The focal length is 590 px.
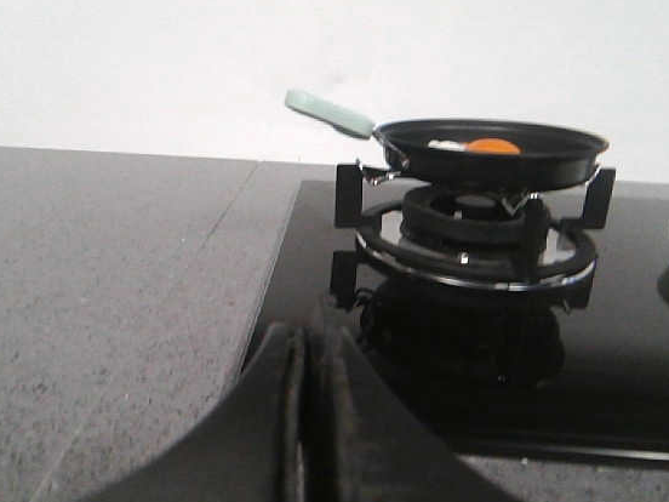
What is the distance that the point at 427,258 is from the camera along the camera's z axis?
408mm

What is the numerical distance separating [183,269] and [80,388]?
5.72 inches

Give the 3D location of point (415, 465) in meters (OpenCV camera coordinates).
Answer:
(0.009, 0.025, 0.071)

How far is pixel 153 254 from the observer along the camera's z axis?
437 millimetres

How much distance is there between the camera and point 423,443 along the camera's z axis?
0.256ft

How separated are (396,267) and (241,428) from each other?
343 millimetres

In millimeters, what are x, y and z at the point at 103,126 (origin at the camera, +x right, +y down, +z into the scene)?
(-287, -154, 728)

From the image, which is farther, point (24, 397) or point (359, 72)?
point (359, 72)

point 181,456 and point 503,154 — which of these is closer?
point 181,456

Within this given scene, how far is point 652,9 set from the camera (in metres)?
0.661

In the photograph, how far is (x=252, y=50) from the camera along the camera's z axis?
688mm

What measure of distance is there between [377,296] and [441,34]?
41.7cm

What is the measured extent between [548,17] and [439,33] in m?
0.120

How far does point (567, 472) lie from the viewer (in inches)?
9.71

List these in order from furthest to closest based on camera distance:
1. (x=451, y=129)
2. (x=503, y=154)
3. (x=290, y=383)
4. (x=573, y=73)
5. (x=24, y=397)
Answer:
1. (x=573, y=73)
2. (x=451, y=129)
3. (x=503, y=154)
4. (x=24, y=397)
5. (x=290, y=383)

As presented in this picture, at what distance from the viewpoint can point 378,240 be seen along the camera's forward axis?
1.447ft

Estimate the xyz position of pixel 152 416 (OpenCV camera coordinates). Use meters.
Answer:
(-0.080, 0.073, 0.263)

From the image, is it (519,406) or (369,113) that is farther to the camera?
(369,113)

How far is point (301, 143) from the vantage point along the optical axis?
0.732 m

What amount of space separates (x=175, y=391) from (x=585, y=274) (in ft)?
0.955

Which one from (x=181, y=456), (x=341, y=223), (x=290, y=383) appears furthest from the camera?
(x=341, y=223)

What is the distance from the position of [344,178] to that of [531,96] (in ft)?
1.200

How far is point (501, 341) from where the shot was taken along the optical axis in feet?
1.092
